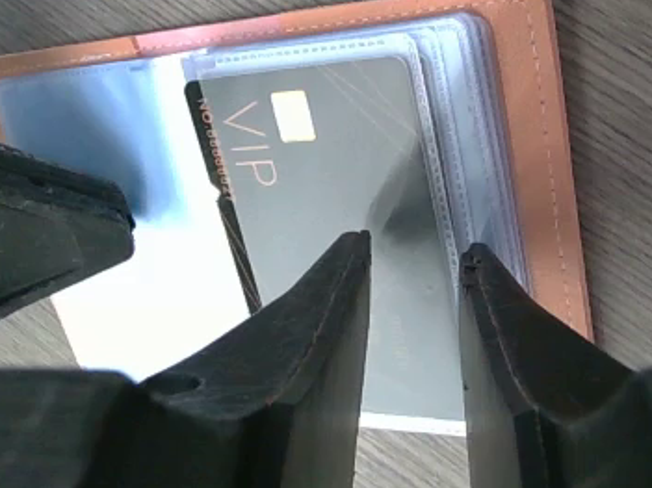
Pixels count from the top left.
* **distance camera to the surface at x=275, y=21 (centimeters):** 15
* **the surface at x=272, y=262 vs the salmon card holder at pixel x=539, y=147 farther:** surface at x=272, y=262
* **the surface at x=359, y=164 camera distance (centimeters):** 15
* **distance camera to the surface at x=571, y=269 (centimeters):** 15
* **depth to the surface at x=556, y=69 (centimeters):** 13
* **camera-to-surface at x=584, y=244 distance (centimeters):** 15
